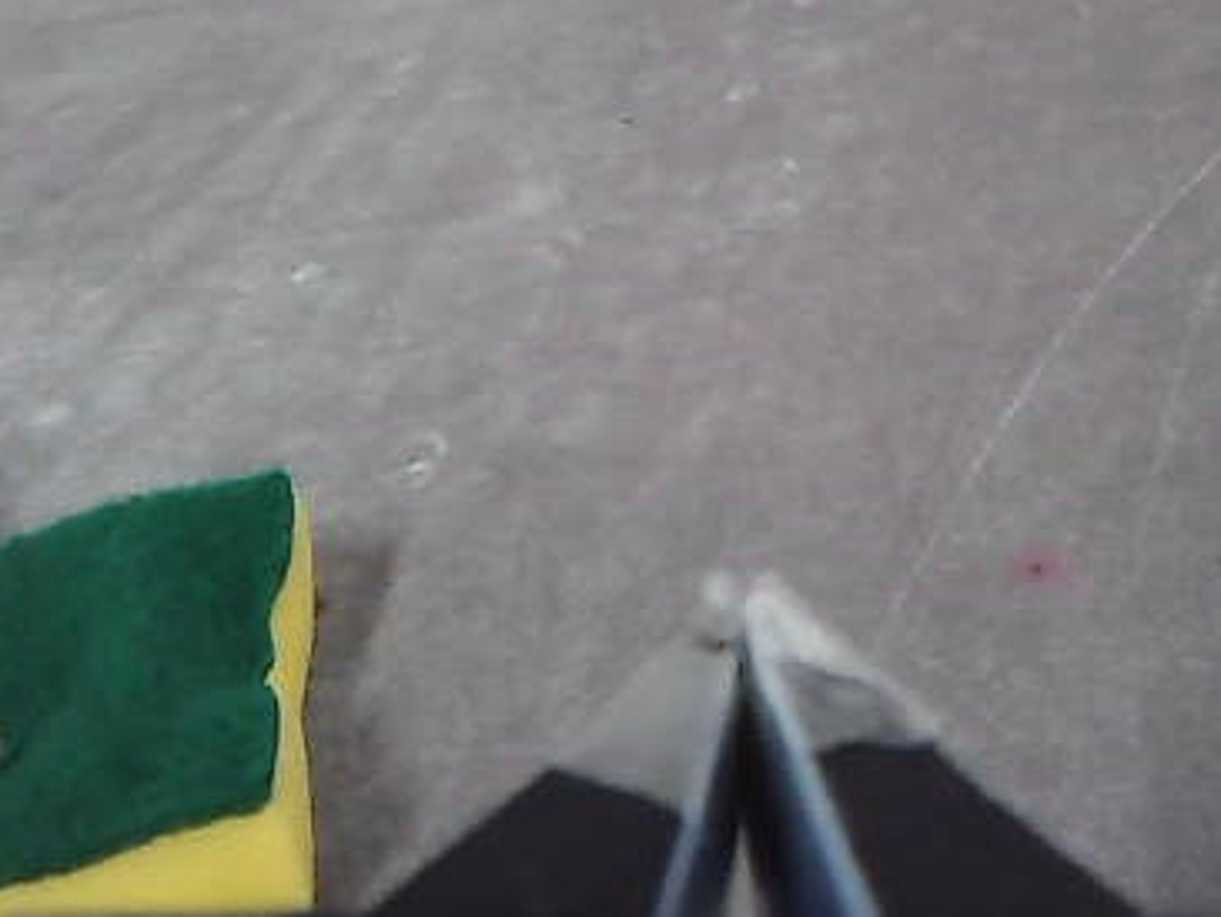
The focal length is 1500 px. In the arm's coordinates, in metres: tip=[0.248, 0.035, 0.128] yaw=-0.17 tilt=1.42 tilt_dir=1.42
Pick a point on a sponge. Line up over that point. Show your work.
Sponge: pixel (138, 691)
Spot straight below the gripper: below the picture
Gap right in the picture ≈ -0.126 m
Gap up in the picture ≈ 0.106 m
Picture right, in the arm's axes = (cos(yaw), sin(yaw)) = (cos(-0.17), sin(-0.17)) = (0.986, -0.169)
Picture up, in the arm's axes = (-sin(yaw), cos(yaw)) = (0.169, 0.986)
Move = gap right · picture right + gap up · picture up = -0.126 · (0.986, -0.169) + 0.106 · (0.169, 0.986) = (-0.106, 0.126) m
Target = tip + move = (0.248, 0.035) + (-0.106, 0.126) = (0.142, 0.161) m
Distance to move = √((-0.106)² + 0.126²) = 0.165 m
Lined up to begin with (within 0.02 m)? 0.165 ≥ 0.02, so no
